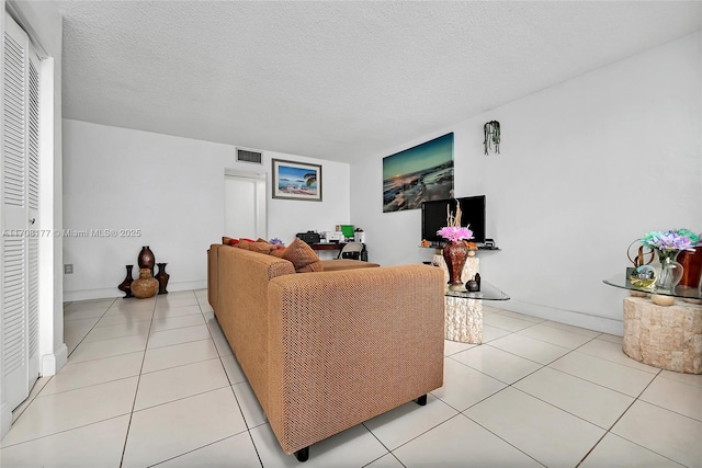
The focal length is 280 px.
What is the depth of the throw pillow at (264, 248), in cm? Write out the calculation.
Endpoints: (251, 243), (274, 250)
True size ~ 16.4 cm
Size in the image = sqrt((274 - 251)**2 + (250 - 243)**2) = 24 px
Depth = focal length * true size / size in the image = 280 * 16.4 / 24 = 191.3 cm
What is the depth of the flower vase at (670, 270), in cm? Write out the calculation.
Endpoints: (673, 250), (670, 290)
True size ~ 25.1 cm
Size in the image = sqrt((673 - 670)**2 + (290 - 250)**2) = 40 px
Depth = focal length * true size / size in the image = 280 * 25.1 / 40 = 175.7 cm
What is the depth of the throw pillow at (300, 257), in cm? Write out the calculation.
Endpoints: (292, 242), (320, 271)
True size ~ 20.2 cm
Size in the image = sqrt((320 - 292)**2 + (271 - 242)**2) = 40 px
Depth = focal length * true size / size in the image = 280 * 20.2 / 40 = 141.4 cm
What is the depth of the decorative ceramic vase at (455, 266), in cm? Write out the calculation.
Endpoints: (455, 241), (455, 289)
True size ~ 37.8 cm
Size in the image = 289 - 241 = 48 px
Depth = focal length * true size / size in the image = 280 * 37.8 / 48 = 220.5 cm
